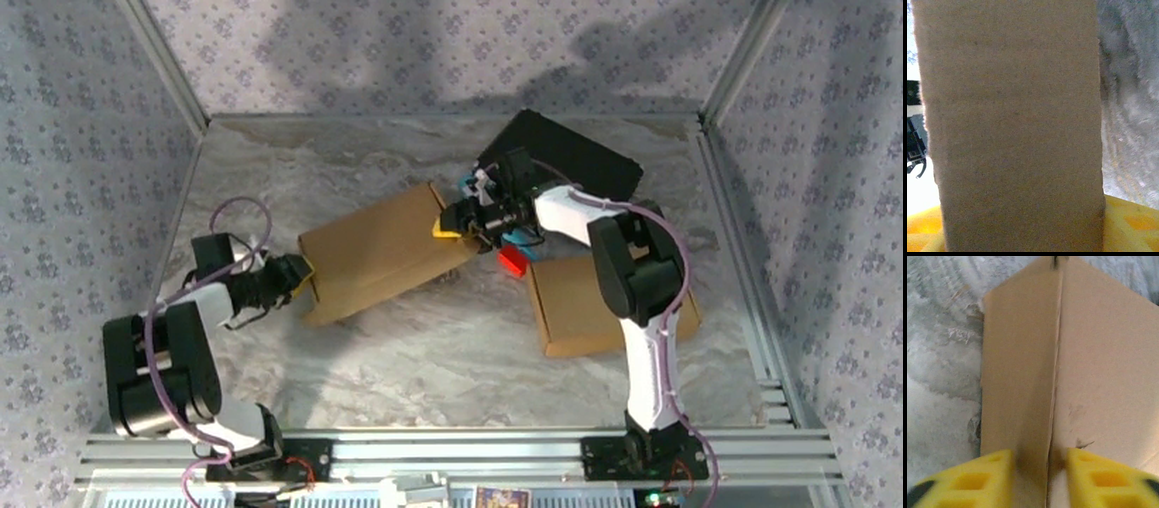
**how far past the surface at (927, 16) is the surface at (920, 153), depth-wise
Measure in metres. Leave out the unit.**
0.263

**How far into the scene is the paper box @ (1011, 115), counting from the camera? Measure in metres. Leave out the unit.**
0.061

**Estimate the real-world distance between the surface at (1031, 208) and the paper box @ (1011, 115). Measure in metres. Leave out the unit.**
0.030

**Checking: how far is the surface at (1040, 75) from my camera right now? Measure in metres. Leave out the unit.**
0.062

**the surface at (1031, 208) vs the surface at (1122, 101), which is further away**
surface at (1122, 101)

**How far are the surface at (927, 16) and the surface at (1122, 101) from each other? Measure in metres. Leave out the unit.**
0.102

**the surface at (1053, 174) further than 0.09 m from cam**
No.

**How far does the surface at (1040, 75) sit from the surface at (1053, 174)? Measure in metres. Leave out the unit.**
0.031

